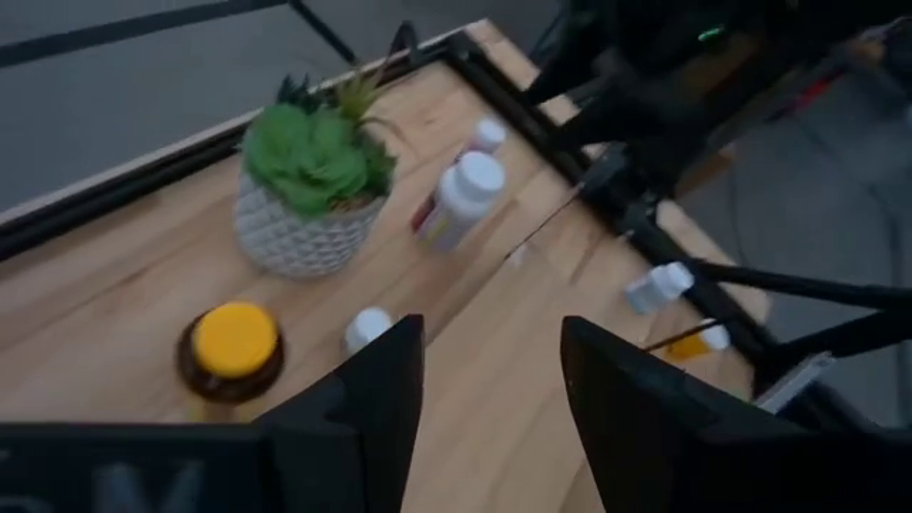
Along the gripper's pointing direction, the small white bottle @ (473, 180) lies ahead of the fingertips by 37.3 centimeters.
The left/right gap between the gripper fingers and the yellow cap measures 15.4 centimeters to the left.
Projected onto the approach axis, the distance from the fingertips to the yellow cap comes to 16.5 centimeters.
